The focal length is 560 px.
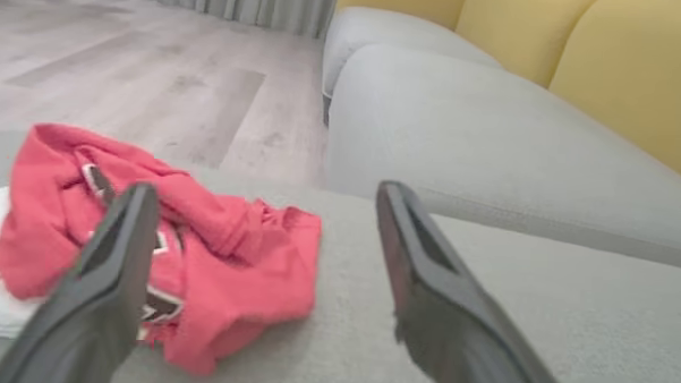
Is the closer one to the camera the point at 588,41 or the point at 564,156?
the point at 564,156

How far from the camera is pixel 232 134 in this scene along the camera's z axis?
1.624 metres

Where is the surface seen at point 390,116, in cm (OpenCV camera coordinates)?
(8.1, -12.5, 93.0)

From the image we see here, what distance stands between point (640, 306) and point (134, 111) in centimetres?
146.0

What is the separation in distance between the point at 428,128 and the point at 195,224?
62.4cm

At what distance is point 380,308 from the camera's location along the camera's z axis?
0.334 metres

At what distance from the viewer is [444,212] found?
684 mm

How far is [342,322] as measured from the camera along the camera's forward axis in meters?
0.312

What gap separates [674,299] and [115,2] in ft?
10.981

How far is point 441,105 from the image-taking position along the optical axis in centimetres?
96.9

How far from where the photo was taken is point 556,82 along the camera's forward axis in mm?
1689

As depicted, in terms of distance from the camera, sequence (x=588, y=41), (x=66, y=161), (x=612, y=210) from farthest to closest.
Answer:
(x=588, y=41), (x=612, y=210), (x=66, y=161)

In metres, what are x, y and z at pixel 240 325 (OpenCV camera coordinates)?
(-0.044, 0.059, 0.245)

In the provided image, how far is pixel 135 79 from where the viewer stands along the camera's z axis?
1890 mm

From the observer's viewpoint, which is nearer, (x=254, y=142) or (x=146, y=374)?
(x=146, y=374)

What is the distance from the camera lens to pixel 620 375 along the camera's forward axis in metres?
0.337

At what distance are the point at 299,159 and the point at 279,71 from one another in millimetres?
1065

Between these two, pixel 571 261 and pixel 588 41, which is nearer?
pixel 571 261

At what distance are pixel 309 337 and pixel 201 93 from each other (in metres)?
1.761

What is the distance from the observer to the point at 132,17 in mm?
2864

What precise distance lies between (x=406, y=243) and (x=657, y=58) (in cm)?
137.7

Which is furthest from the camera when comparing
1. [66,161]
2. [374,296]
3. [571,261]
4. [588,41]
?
[588,41]

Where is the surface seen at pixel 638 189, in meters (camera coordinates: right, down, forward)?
(0.401, -0.004, 0.807)
